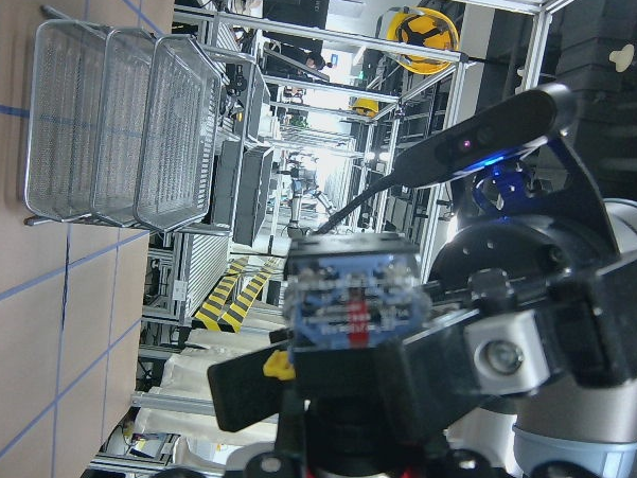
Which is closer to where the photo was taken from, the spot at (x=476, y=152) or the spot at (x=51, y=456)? The spot at (x=476, y=152)
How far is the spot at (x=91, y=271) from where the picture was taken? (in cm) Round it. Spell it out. Ninety-four centimetres
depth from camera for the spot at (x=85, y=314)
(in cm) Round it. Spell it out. Ninety-four centimetres
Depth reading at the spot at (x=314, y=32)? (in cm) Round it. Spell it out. One hundred seventy-six centimetres
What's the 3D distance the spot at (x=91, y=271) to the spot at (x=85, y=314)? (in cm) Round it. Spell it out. Eight centimetres
